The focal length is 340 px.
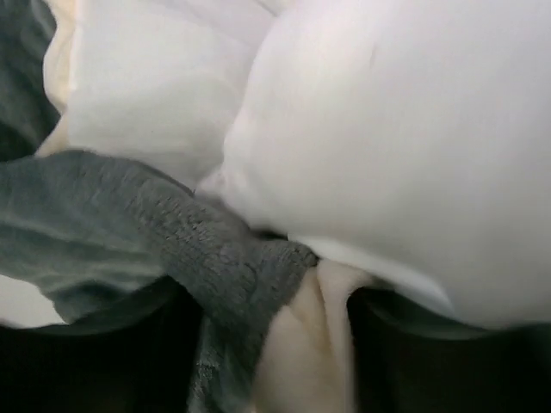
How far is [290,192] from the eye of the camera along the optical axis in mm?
108

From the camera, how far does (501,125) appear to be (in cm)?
8.9

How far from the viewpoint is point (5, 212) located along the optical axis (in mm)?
141

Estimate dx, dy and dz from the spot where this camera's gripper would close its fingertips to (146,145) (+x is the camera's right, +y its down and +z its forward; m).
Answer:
(-0.056, -0.050, 0.007)

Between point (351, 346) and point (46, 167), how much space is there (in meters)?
0.133

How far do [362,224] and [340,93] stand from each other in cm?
3.9

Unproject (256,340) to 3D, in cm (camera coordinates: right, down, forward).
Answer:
(-0.5, 3.6, 9.3)

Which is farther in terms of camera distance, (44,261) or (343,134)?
(44,261)

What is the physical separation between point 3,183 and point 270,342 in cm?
13.1

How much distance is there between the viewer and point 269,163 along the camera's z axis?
0.112 m

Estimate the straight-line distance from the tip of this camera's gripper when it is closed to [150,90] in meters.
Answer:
0.090

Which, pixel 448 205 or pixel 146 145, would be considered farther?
pixel 146 145

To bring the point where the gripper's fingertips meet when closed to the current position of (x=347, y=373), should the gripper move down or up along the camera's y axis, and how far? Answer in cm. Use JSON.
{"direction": "down", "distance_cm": 2.5}

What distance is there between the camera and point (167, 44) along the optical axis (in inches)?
5.90

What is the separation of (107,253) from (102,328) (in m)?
0.074

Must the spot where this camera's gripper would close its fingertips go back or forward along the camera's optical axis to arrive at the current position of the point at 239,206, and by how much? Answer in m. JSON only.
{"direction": "back", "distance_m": 0.028}

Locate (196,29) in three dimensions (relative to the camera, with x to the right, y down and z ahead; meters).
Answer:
(-0.034, -0.078, 0.145)

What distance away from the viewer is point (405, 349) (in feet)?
0.207

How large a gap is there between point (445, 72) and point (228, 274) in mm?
83

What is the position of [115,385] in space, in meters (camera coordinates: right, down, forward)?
(-0.029, 0.032, 0.061)

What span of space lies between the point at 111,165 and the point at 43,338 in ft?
0.316

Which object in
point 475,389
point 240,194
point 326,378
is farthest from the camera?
point 240,194

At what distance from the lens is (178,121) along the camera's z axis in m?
0.149

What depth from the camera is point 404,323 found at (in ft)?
0.239

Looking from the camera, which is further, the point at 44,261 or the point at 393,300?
the point at 44,261

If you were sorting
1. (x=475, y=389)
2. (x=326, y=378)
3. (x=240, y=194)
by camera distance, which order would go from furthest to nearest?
1. (x=240, y=194)
2. (x=326, y=378)
3. (x=475, y=389)

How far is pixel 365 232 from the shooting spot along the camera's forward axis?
9.9cm
